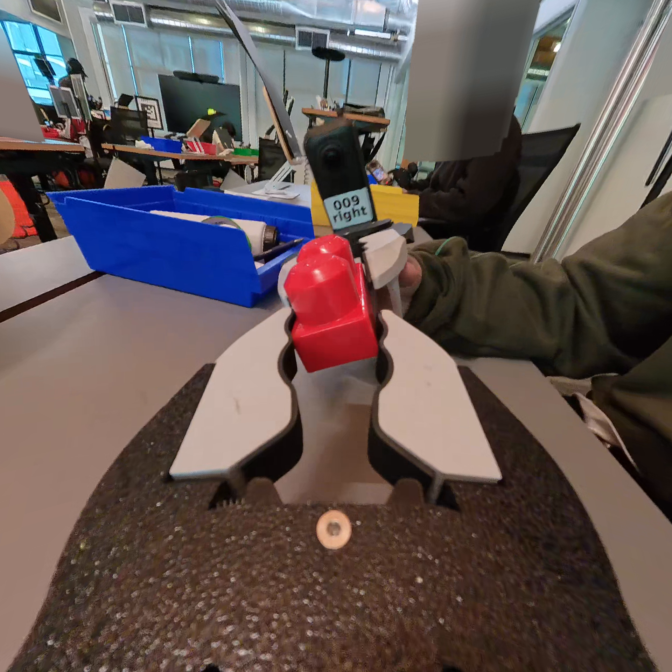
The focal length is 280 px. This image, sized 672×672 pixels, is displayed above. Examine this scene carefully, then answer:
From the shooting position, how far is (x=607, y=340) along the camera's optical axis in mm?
312

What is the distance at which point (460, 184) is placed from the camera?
0.89m

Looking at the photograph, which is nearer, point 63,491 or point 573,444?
point 63,491

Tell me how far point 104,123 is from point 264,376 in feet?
16.07

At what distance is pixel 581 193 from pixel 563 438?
13.139 ft

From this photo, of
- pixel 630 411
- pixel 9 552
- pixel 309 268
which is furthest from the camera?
pixel 630 411

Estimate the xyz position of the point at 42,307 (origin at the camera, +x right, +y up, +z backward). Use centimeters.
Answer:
(-33.6, 3.3, -32.2)

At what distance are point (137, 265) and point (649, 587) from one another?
549 millimetres

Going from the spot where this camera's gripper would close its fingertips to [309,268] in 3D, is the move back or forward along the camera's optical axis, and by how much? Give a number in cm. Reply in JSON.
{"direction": "back", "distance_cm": 4.0}

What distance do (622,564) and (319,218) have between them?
78.1 centimetres

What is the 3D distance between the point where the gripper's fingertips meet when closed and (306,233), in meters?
0.39

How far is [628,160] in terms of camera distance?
269.0cm

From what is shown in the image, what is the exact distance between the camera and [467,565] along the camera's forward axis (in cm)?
4.5

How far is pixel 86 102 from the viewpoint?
2359 millimetres

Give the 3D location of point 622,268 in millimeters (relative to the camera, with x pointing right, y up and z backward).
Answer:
(296, 69, -291)

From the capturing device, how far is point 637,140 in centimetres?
263.0

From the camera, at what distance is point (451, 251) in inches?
12.36

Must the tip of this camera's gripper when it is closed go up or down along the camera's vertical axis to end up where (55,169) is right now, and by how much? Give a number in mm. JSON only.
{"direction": "up", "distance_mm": 928}

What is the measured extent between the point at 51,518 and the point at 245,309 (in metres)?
0.26

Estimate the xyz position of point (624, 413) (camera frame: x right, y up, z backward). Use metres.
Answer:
(0.269, -0.073, -0.263)

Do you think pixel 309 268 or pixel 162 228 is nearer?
pixel 309 268

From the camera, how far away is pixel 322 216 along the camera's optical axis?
758 millimetres

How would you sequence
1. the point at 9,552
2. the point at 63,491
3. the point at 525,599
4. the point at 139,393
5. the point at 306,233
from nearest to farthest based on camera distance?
the point at 525,599, the point at 9,552, the point at 63,491, the point at 139,393, the point at 306,233

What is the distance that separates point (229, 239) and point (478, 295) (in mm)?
284

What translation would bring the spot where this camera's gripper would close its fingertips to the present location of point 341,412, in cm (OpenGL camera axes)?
(0.5, -7.5, -9.5)

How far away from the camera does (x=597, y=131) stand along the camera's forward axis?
9.275ft

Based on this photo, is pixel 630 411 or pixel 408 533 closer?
pixel 408 533
